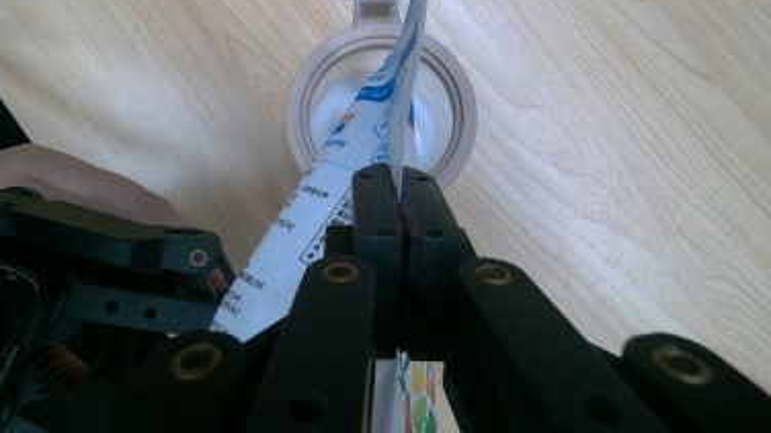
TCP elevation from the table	16.1 cm
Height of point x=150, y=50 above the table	0.0 cm
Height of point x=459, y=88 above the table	9.2 cm
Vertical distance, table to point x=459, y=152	9.2 cm
